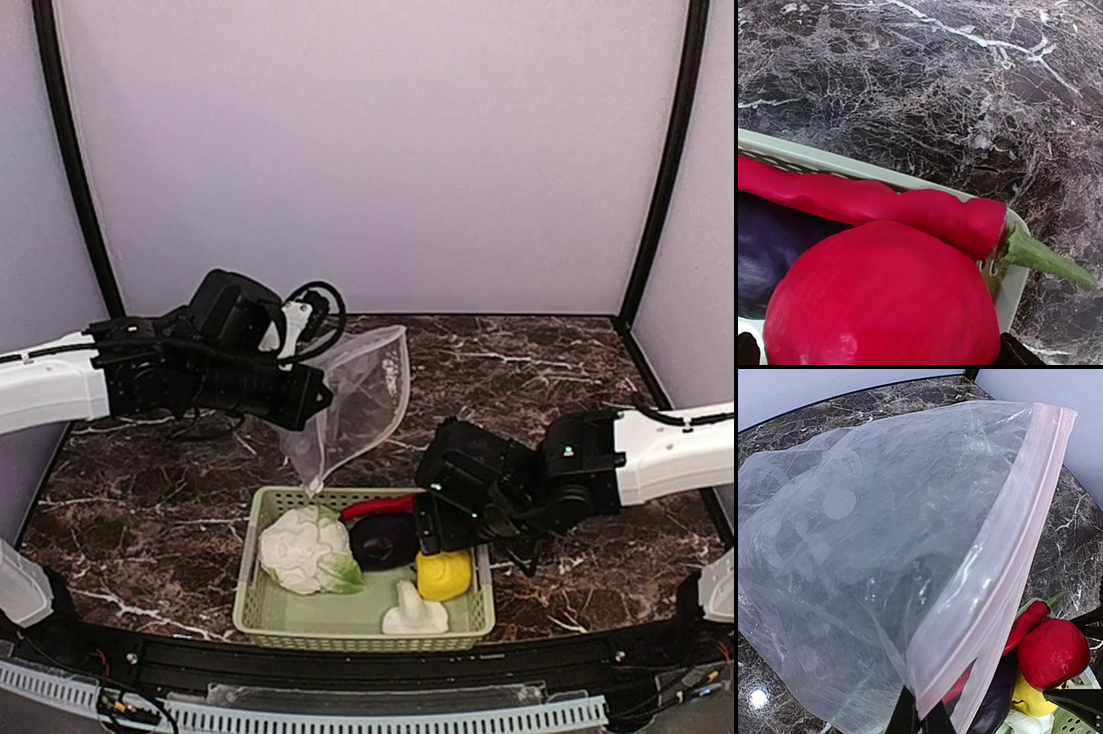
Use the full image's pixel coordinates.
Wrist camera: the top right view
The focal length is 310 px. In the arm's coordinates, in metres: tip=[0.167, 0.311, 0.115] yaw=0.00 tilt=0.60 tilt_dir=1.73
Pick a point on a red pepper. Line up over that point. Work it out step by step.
Red pepper: pixel (883, 327)
Spot straight below the gripper: (875, 354)
Offset right in the image ≈ 0.004 m
Offset up in the image ≈ 0.017 m
Image right, in the arm's axes = (cos(yaw), sin(yaw)) = (cos(0.00), sin(0.00)) = (1.000, 0.000)
Image up, in the arm's axes = (-sin(yaw), cos(yaw)) = (0.000, 1.000)
Move = offset right × image right + offset up × image up = 0.004 × (1.000, 0.000) + 0.017 × (0.000, 1.000) = (0.004, 0.017) m
Target = tip + move = (0.167, 0.311) + (0.004, 0.017) = (0.171, 0.328) m
Distance to move = √(0.004² + 0.017²) = 0.017 m
Lined up before moving (within 0.02 m)? 0.017 < 0.02, so yes
